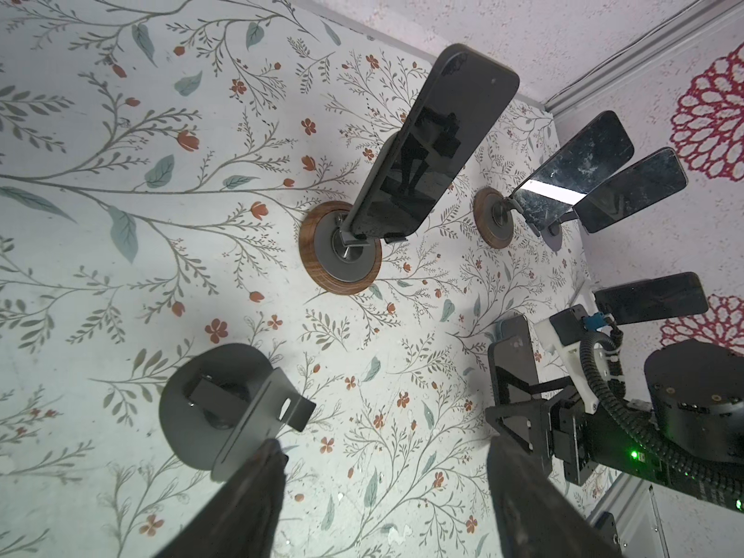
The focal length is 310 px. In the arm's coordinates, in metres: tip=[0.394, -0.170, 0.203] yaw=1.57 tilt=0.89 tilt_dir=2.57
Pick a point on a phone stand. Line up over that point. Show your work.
Phone stand: pixel (229, 400)
Where the gripper would land: (274, 407)
Error right in the image ~ -0.019 m
Error up in the image ~ 0.001 m
Image right, in the arm's axes = (cos(yaw), sin(yaw)) = (cos(1.57), sin(1.57)) = (0.001, 1.000)
Image up, in the arm's axes = (-sin(yaw), cos(yaw)) = (-1.000, 0.001)
Move = error right * image right + error up * image up = -0.019 * (0.001, 1.000) + 0.001 * (-1.000, 0.001) = (-0.001, -0.019) m
New position = tip + move = (0.394, -0.170) + (-0.001, -0.019) = (0.393, -0.189) m
Length of the move = sqrt((-0.001)**2 + (-0.019)**2) = 0.019 m
Lined up before moving (within 0.02 m)? 0.019 < 0.02, so yes
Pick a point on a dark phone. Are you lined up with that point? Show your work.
Dark phone: pixel (468, 91)
Where the gripper would land: (274, 407)
Error right in the image ~ 0.070 m
Error up in the image ~ 0.173 m
Image right, in the arm's axes = (cos(yaw), sin(yaw)) = (cos(1.57), sin(1.57)) = (0.001, 1.000)
Image up, in the arm's axes = (-sin(yaw), cos(yaw)) = (-1.000, 0.001)
Move = error right * image right + error up * image up = 0.070 * (0.001, 1.000) + 0.173 * (-1.000, 0.001) = (-0.173, 0.070) m
New position = tip + move = (0.394, -0.170) + (-0.173, 0.070) = (0.221, -0.100) m
Length of the move = sqrt((-0.173)**2 + 0.070**2) = 0.187 m
Lined up (within 0.02 m)? 0.187 >= 0.02, so no
